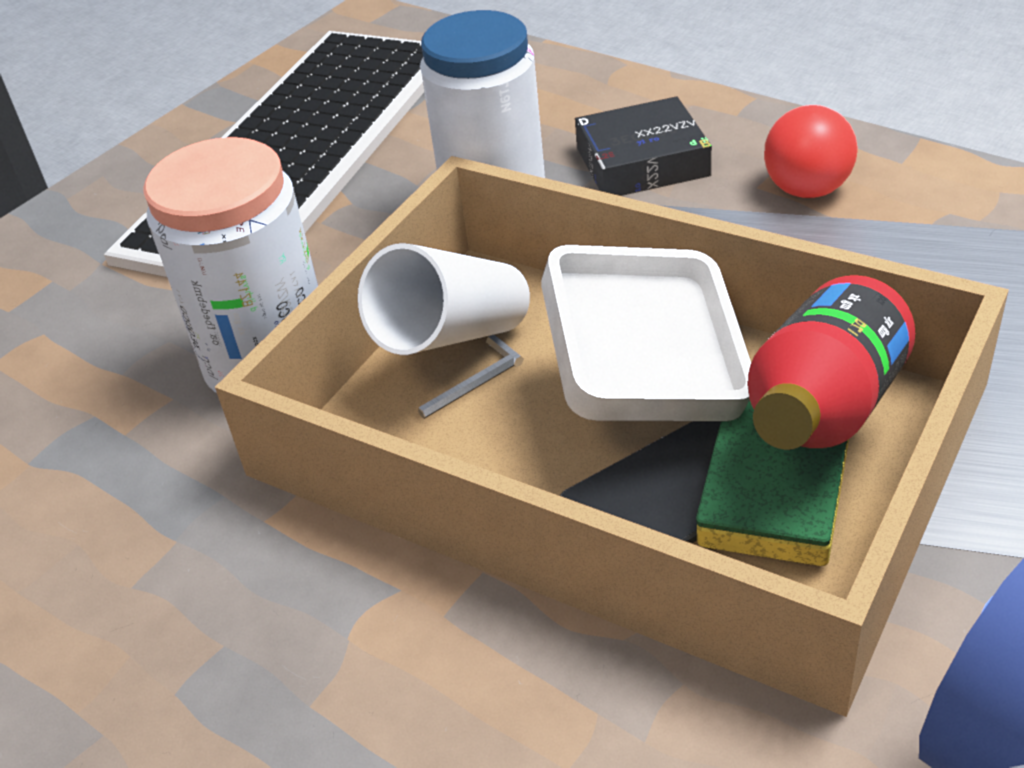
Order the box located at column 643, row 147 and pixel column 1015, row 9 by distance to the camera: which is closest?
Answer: box located at column 643, row 147
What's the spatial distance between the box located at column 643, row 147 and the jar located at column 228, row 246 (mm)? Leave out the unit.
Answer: 358
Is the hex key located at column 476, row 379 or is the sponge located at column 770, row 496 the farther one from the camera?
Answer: hex key
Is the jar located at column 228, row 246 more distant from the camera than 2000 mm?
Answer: No
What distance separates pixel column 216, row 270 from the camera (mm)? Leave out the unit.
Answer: 730
